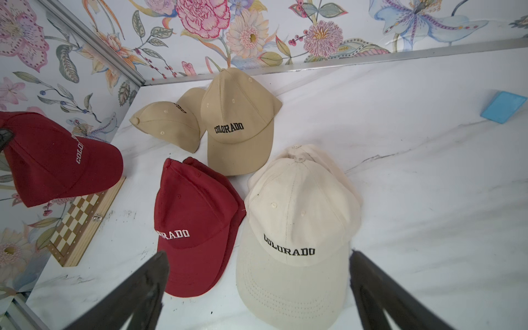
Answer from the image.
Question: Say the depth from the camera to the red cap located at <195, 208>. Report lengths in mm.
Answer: approx. 316 millimeters

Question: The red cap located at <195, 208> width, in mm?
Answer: approx. 127 millimeters

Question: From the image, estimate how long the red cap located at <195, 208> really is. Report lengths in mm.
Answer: approx. 212 millimeters

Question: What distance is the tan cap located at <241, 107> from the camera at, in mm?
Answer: approx. 405 millimeters

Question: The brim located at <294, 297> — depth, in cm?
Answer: approx. 26.7 centimeters

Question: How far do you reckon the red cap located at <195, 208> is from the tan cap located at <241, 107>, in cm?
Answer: approx. 21.6 centimeters

